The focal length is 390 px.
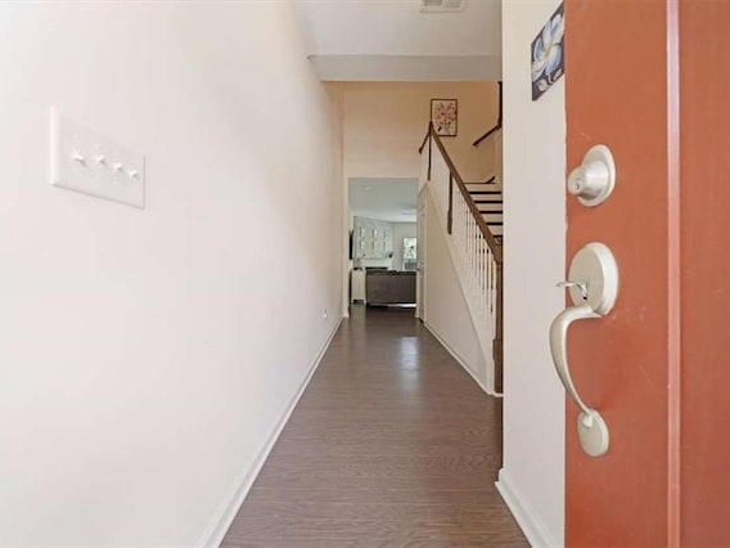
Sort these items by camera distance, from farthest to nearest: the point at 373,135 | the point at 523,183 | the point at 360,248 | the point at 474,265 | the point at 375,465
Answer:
the point at 360,248 > the point at 373,135 > the point at 474,265 > the point at 375,465 > the point at 523,183

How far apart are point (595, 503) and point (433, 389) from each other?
8.64 feet

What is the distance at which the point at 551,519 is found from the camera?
1256mm

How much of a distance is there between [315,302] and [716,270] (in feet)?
11.7

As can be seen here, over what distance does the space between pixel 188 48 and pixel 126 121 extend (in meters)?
0.44

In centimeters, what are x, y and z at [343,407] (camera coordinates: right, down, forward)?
(-14, 91, 264)

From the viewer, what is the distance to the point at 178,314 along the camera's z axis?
1.13m

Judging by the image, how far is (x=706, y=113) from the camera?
0.36 m

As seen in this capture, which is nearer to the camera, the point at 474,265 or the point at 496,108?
the point at 474,265

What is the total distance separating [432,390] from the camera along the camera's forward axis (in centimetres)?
301

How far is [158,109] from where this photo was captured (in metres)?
1.02

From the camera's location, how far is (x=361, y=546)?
1350mm

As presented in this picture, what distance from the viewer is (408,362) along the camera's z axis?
3913 millimetres

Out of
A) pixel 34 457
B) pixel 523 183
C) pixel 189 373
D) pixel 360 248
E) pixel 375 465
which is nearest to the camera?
pixel 34 457

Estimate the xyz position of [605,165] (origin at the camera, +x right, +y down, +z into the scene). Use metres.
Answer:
(0.29, -0.13, 0.46)

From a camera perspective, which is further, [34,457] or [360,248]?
[360,248]

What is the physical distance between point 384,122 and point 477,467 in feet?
21.2

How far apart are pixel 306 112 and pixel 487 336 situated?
7.91ft

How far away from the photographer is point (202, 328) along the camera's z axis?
50.3 inches

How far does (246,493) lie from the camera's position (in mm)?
1610

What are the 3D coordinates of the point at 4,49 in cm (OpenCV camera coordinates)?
(-57, -35, 61)

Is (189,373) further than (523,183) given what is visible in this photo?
No

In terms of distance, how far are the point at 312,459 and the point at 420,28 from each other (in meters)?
3.03
